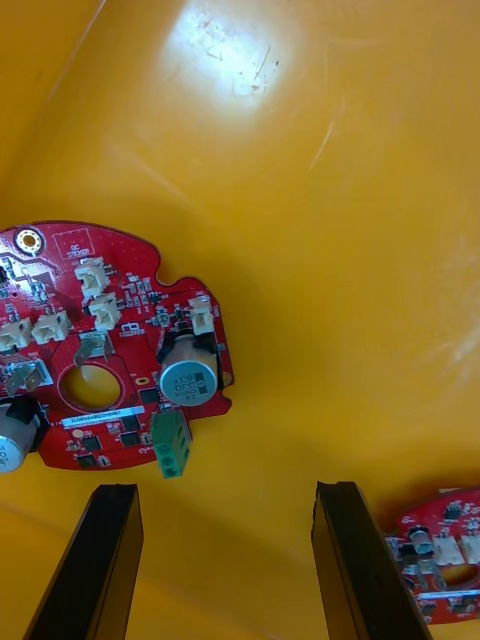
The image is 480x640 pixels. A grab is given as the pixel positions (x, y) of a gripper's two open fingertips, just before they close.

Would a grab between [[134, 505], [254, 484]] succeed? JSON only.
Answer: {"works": false, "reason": "misses"}

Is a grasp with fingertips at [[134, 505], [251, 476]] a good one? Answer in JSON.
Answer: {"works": false, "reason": "misses"}

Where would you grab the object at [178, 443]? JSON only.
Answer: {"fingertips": [[123, 444], [219, 425]]}

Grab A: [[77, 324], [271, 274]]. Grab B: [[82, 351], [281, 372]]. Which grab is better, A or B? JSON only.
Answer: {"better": "B", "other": "slips"}

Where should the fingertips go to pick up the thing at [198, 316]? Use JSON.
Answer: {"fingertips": [[98, 369], [281, 326]]}

